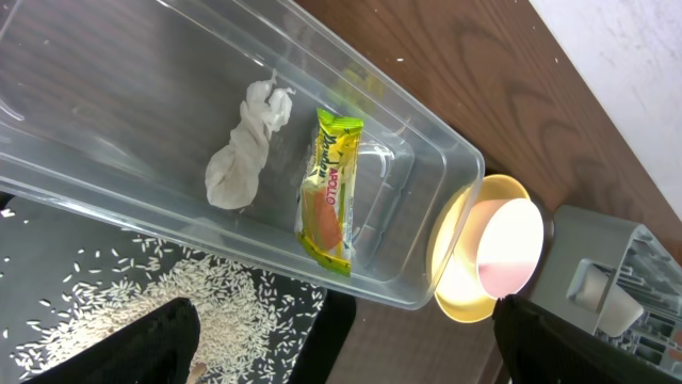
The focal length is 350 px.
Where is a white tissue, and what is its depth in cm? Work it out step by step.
Position in the image: (238, 161)
Edge pixels: (220, 206), (275, 80)
Size in pixels = √((275 − 220)² + (206 − 80)²) = 137 px
Real size ≈ 10.1 cm
Depth = focal length × real size / size in pixels = 350 × 10.1 / 137 = 25.8 cm
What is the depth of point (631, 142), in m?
0.60
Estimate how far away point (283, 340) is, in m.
0.32
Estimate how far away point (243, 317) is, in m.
0.30
